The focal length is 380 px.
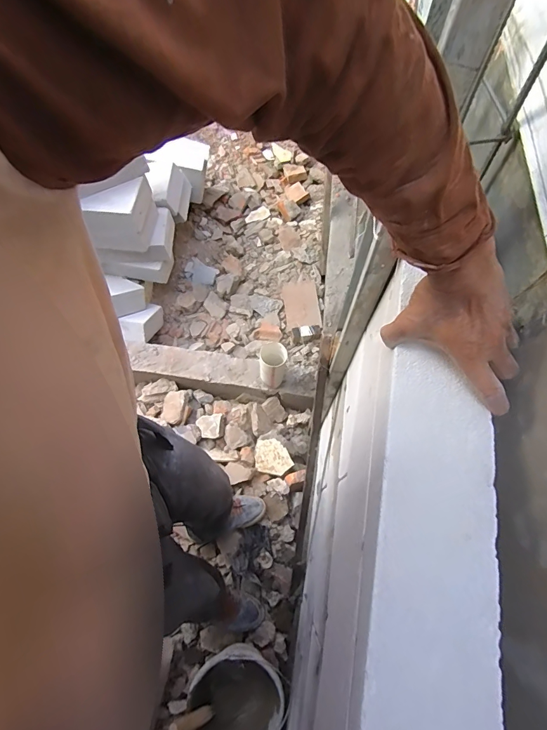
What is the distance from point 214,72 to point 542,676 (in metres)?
0.50

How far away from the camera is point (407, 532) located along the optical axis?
0.33 meters

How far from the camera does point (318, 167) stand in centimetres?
223.9

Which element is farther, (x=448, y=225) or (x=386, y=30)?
(x=448, y=225)

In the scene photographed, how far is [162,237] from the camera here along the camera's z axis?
1566mm

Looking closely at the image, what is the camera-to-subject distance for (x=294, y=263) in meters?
1.98

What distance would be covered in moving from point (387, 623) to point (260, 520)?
44.86 inches

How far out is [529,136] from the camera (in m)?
0.42

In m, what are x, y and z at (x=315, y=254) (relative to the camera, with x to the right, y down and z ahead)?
(0.219, -0.583, 2.004)

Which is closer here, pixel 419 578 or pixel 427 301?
pixel 419 578

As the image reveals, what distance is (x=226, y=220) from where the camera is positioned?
2096mm

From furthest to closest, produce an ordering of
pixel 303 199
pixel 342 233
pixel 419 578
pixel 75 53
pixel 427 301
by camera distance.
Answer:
pixel 303 199 > pixel 342 233 > pixel 427 301 > pixel 419 578 > pixel 75 53

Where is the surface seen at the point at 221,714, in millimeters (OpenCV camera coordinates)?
(-155, 1033, 1126)

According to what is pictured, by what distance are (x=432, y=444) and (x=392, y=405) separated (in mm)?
51

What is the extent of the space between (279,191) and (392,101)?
215.1 cm

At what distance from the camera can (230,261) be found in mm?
1998

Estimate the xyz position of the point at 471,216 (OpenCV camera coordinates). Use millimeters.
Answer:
(143, -107, 275)

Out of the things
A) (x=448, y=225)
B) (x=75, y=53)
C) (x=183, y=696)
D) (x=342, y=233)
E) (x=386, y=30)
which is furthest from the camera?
(x=342, y=233)

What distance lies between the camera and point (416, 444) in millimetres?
360

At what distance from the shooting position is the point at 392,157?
0.781 feet

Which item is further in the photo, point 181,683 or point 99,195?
point 99,195

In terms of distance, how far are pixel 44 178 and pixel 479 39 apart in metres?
0.29

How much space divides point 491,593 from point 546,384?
189 mm
